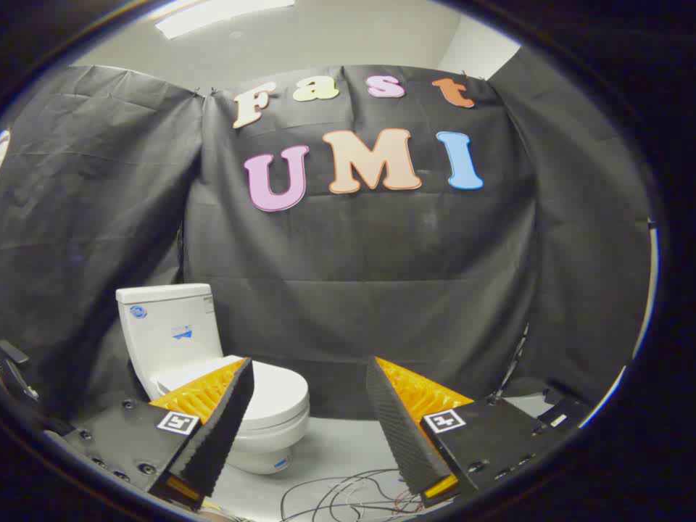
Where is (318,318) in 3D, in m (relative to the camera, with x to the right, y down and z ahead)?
(-0.106, 0.247, 0.859)

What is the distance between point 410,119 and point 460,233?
0.567 metres

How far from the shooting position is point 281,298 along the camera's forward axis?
877 millimetres

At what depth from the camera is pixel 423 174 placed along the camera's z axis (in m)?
0.802

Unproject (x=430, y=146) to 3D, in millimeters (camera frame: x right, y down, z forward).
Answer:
(338, -515, 794)

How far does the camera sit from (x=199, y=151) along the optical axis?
2.958 ft

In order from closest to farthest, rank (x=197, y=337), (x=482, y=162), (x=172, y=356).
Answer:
(x=172, y=356), (x=197, y=337), (x=482, y=162)

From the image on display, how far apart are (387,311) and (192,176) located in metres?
1.126

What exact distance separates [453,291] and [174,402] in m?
0.874

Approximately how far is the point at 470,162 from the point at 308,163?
2.117ft

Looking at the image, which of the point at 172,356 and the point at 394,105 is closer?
the point at 172,356

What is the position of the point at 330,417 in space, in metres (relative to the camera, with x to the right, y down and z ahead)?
(-0.052, 0.810, 0.855)

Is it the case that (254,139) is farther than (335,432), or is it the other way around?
(254,139)

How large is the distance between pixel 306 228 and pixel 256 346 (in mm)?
598

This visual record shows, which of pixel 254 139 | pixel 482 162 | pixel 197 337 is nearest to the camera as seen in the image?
pixel 197 337

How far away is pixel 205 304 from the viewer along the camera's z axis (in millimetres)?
725

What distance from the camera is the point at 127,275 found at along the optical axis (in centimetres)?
62.6

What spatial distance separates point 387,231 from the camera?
2.712 ft

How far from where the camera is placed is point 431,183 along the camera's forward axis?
0.800m

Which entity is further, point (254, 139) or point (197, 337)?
point (254, 139)

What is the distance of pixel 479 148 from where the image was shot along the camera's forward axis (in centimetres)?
76.9

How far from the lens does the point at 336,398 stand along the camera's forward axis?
855 millimetres

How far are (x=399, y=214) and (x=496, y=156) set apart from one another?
1.851ft
